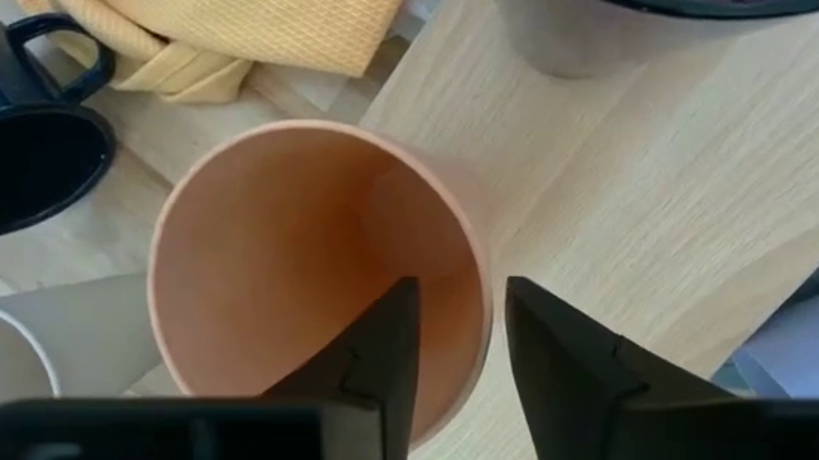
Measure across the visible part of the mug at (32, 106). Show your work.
True span ≈ 12.1 cm
Edges: (32, 17), (32, 224)
Apparent span = 224 − 17 = 207 px
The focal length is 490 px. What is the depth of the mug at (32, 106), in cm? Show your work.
Distance from the camera = focal length × true span / apparent span = 490 × 12.1 / 207 = 28.6 cm
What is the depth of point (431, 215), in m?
0.207
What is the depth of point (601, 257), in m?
0.218
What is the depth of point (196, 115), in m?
0.292
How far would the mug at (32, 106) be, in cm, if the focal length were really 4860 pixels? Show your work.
Distance from the camera = focal length × true span / apparent span = 4860 × 12.1 / 207 = 284.1 cm
